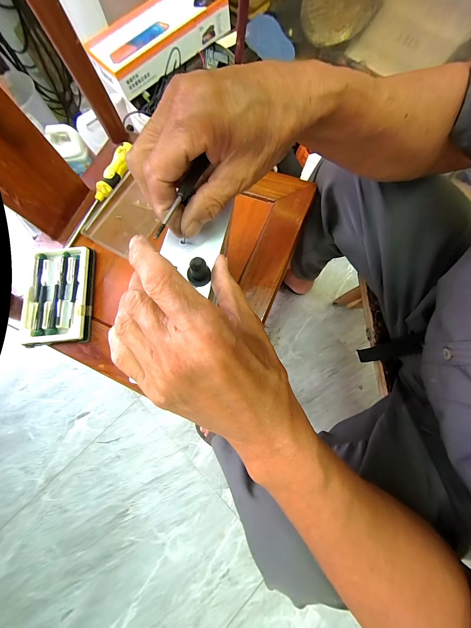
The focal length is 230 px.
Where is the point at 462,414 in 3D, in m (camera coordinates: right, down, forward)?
(0.226, 0.100, 0.225)

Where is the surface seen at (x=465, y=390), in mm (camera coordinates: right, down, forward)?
(227, 75, 223)

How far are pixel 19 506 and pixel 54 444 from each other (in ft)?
0.551

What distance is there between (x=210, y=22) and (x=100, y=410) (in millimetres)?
1046

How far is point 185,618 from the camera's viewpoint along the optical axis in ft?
1.910

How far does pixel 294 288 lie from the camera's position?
2.524ft

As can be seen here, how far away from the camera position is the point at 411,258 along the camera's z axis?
1.132 ft

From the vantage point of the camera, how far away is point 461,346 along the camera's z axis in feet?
0.737

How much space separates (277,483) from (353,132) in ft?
0.962

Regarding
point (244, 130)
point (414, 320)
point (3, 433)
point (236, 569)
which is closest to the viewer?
point (244, 130)

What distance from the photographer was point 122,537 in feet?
2.049

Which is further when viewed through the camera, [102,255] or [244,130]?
[102,255]

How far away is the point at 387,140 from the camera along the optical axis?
8.65 inches

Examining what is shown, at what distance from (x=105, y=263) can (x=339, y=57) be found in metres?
1.136

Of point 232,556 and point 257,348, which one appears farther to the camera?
point 232,556

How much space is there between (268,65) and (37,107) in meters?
0.924

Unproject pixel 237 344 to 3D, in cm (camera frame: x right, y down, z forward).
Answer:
(0.1, 1.7, 12.9)

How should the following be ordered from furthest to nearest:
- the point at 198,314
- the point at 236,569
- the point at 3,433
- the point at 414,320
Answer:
the point at 3,433 → the point at 236,569 → the point at 414,320 → the point at 198,314

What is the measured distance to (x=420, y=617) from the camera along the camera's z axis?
0.148m

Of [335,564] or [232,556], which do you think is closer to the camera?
[335,564]

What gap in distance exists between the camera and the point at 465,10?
2.233 feet

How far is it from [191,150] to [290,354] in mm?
683

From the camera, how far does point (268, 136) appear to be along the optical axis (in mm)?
153
